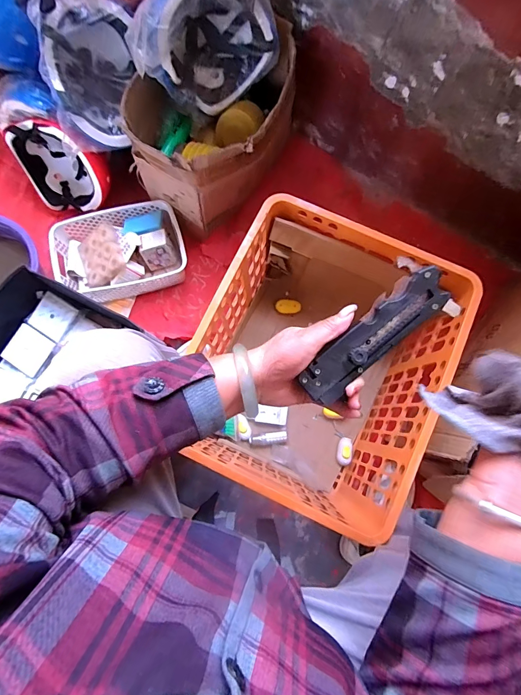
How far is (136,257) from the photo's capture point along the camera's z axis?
843 millimetres

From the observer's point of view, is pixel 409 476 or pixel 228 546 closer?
pixel 228 546

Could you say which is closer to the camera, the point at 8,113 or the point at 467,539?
the point at 467,539

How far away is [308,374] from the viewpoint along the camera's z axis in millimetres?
326

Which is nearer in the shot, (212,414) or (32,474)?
(32,474)

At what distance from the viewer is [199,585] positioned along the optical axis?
0.25m

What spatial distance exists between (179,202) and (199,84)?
22.6 cm

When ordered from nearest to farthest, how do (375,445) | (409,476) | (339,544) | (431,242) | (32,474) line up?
(32,474), (409,476), (375,445), (339,544), (431,242)

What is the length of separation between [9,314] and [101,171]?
0.38 meters

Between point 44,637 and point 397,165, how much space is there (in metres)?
1.01

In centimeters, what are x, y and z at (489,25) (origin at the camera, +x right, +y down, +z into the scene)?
(35.3, -49.7, 55.5)

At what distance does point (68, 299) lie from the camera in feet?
2.39

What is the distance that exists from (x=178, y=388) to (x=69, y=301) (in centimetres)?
56.4

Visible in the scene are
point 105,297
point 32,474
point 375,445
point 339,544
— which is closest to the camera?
point 32,474

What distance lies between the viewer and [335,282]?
2.695 feet

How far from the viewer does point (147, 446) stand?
0.960 feet

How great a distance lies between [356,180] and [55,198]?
79.3 cm

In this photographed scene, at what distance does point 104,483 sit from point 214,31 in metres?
0.84

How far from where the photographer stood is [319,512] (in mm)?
500

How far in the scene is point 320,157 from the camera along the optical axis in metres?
0.95

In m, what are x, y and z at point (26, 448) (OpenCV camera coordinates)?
(-0.173, 0.074, 0.246)

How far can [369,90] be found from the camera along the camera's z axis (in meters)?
0.74

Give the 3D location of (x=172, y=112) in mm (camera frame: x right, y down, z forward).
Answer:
(-208, -549, 819)
